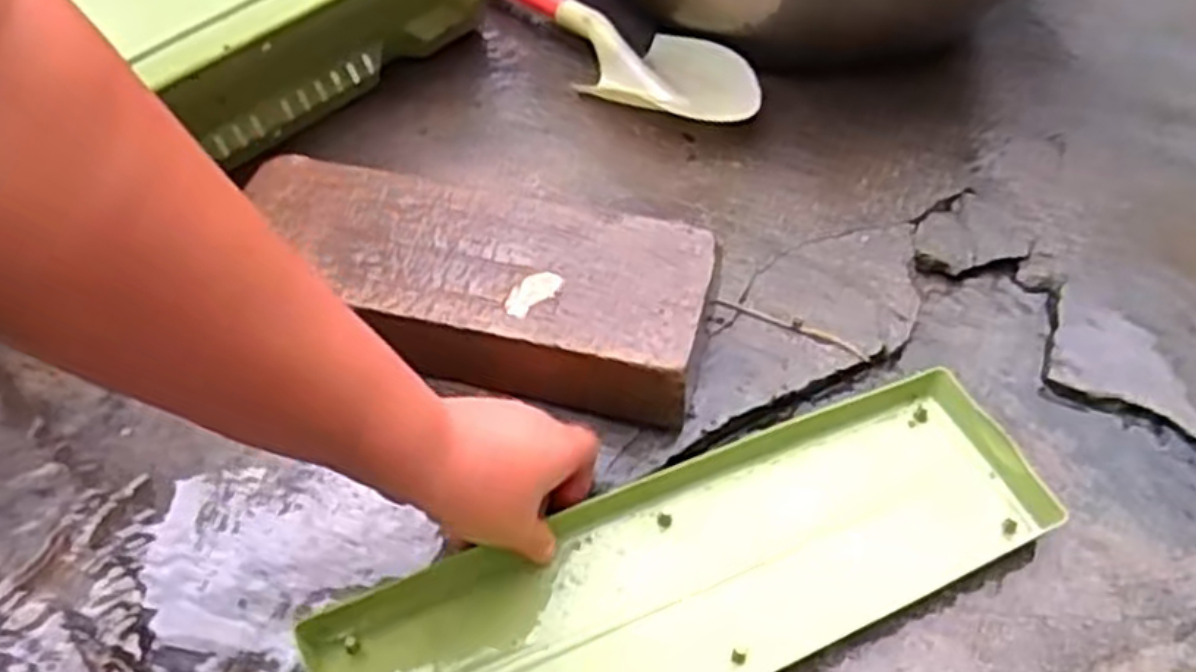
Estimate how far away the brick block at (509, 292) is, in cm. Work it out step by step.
Edge pixels: (243, 189), (712, 284)
True size ≈ 29.3 cm
Apparent size = √((712 − 243)² + (284 − 189)²) = 479 px
Focal length ≈ 970 px
Distance = focal length × true size / apparent size = 970 × 29.3 / 479 = 59.3 cm
